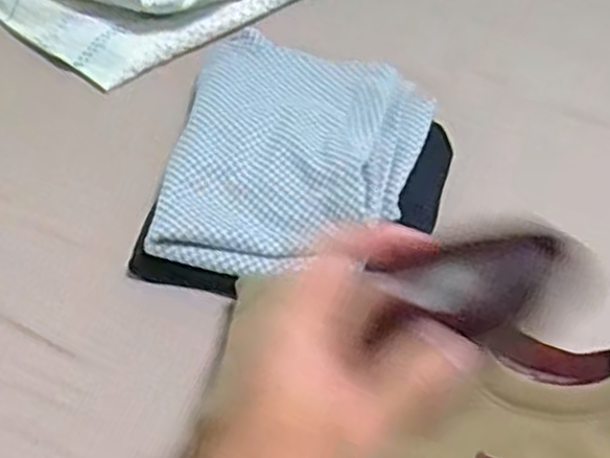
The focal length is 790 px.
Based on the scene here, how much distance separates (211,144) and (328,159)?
0.325ft

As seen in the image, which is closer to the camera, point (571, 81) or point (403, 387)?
point (403, 387)

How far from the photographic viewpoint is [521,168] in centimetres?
77.6

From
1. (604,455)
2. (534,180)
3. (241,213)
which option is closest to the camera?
(604,455)

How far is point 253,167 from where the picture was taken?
25.24 inches

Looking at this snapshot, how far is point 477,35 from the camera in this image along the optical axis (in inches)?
33.66

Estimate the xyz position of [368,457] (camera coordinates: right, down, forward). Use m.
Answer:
(0.022, 0.079, 0.277)

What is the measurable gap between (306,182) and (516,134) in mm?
264

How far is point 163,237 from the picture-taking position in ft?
1.97

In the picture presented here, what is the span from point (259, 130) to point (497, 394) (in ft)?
0.93

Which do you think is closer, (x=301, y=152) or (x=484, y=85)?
(x=301, y=152)

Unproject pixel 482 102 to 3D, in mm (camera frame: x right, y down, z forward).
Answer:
(175, -124, 791)

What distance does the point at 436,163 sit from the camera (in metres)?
0.67

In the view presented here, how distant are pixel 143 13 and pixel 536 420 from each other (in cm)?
53.1

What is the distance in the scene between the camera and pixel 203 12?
31.37 inches

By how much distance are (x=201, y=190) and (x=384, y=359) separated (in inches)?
14.40

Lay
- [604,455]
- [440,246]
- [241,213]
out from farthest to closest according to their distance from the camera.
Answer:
[241,213]
[604,455]
[440,246]

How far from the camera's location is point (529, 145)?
781 millimetres

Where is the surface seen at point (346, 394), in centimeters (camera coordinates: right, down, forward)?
(1.5, 5.9, 28.3)

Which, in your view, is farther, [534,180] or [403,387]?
[534,180]

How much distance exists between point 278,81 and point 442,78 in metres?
0.18

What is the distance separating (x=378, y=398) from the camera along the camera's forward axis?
28.1cm

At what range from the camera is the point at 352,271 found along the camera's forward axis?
1.012 feet
